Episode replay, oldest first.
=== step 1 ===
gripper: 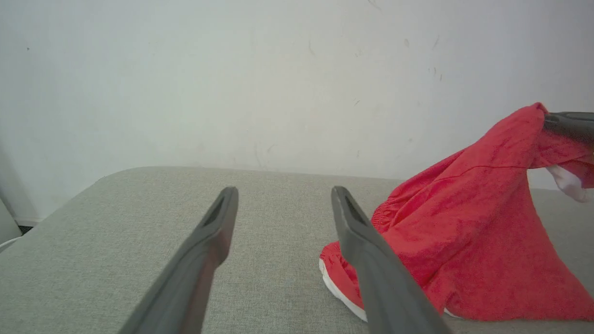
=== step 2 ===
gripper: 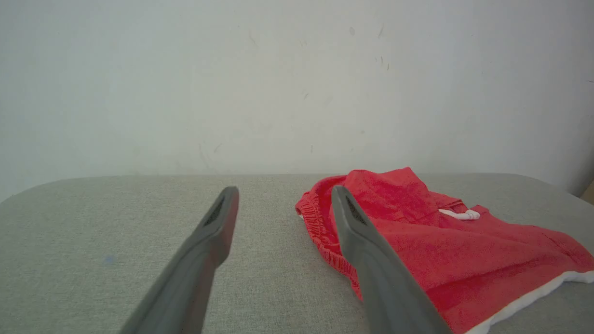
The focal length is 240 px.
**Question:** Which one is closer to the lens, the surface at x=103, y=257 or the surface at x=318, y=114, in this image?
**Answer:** surface at x=103, y=257

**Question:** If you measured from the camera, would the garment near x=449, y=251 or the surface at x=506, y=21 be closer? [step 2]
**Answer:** garment near x=449, y=251

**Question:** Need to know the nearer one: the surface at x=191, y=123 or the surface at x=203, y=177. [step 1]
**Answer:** surface at x=203, y=177

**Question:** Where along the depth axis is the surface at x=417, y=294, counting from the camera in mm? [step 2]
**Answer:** 59

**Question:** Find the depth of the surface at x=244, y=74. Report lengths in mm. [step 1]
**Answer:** 539

